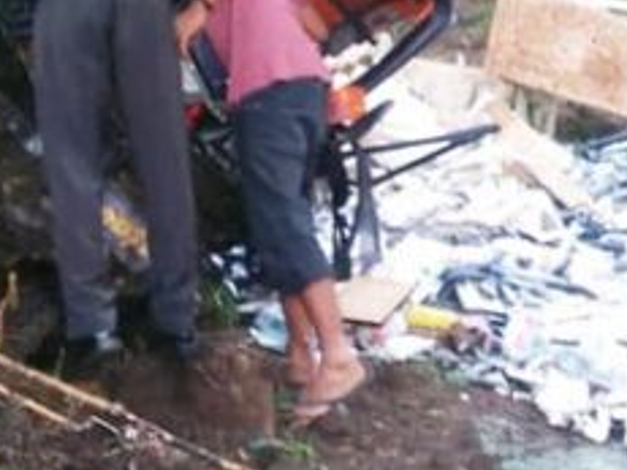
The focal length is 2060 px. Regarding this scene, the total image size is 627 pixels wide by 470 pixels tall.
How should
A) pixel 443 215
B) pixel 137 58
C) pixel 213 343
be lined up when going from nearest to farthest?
pixel 137 58 < pixel 213 343 < pixel 443 215

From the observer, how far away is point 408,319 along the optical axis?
8.28 m

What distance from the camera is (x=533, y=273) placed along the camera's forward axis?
29.5ft

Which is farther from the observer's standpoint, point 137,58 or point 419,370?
point 419,370

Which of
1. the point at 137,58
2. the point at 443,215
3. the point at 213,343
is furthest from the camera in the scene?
the point at 443,215

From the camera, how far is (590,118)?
11.1 meters

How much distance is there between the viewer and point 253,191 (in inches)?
264

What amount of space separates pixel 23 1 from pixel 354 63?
230 cm

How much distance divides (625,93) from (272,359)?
3760 mm

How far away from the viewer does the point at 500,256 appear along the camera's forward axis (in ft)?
29.9

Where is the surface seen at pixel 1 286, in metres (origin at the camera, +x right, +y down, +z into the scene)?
(-1.02, 0.17, 6.73)

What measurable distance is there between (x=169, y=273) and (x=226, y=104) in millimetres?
691

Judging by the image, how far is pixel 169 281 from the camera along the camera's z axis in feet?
20.9

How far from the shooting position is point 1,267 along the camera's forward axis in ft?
21.8

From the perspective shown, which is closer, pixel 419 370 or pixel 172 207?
pixel 172 207

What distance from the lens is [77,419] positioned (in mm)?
5773

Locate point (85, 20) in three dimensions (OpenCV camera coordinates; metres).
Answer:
(-0.65, -0.61, 5.85)

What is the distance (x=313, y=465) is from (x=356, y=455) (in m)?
0.30

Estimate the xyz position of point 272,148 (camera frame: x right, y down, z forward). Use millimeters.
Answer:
(-131, -279, 6638)

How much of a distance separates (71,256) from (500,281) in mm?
3110

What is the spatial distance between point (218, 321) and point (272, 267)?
0.81 m

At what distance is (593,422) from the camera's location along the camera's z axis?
7660 millimetres
